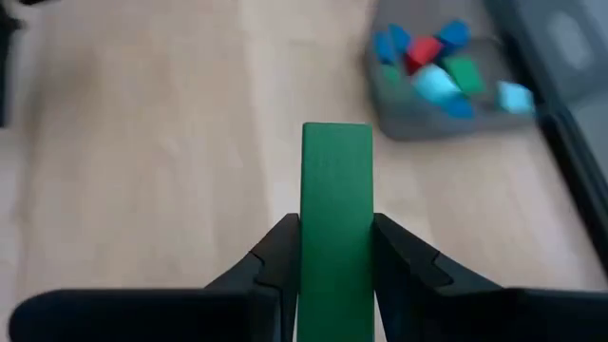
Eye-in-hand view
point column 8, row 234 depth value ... 23.3cm.
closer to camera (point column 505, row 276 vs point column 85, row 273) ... Point column 85, row 273.
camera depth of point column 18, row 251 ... 23.0cm.
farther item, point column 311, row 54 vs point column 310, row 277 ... Point column 311, row 54.
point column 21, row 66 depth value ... 27.9cm.
